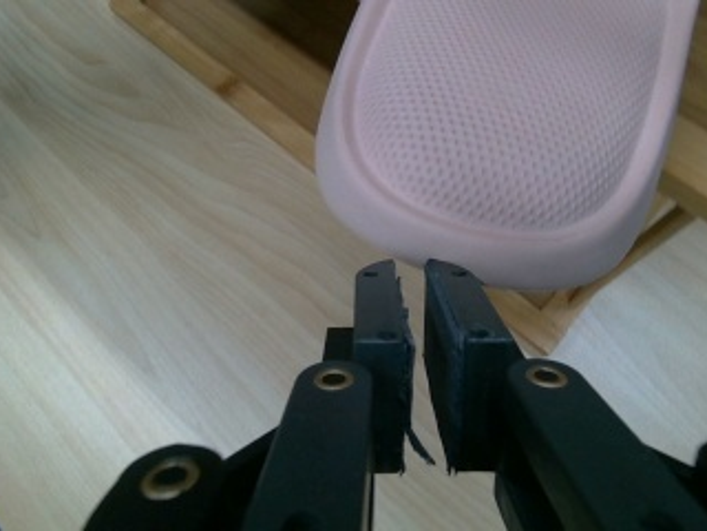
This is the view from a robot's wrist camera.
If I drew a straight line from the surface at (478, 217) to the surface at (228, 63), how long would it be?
13.9 in
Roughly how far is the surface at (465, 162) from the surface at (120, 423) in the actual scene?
11.5 in
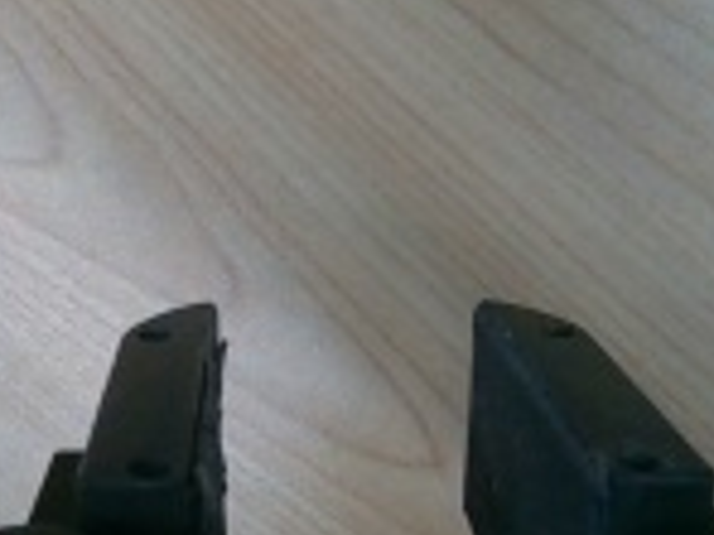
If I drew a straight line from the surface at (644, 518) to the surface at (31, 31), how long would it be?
4.9 in
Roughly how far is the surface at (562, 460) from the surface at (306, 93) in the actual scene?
3.7 in
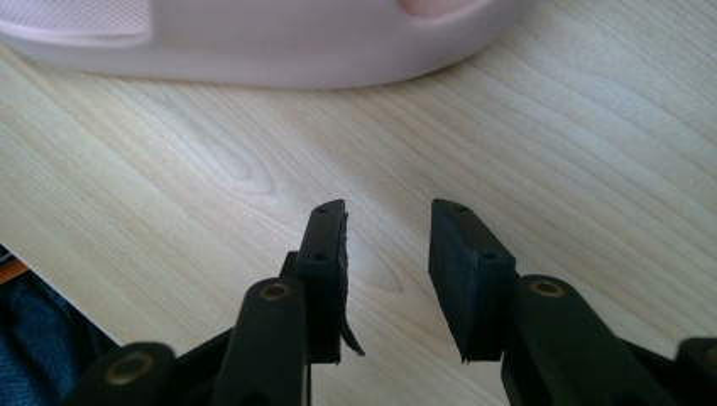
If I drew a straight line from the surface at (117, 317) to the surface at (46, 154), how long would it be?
3.7 in
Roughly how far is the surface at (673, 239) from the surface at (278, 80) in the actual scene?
7.2 in
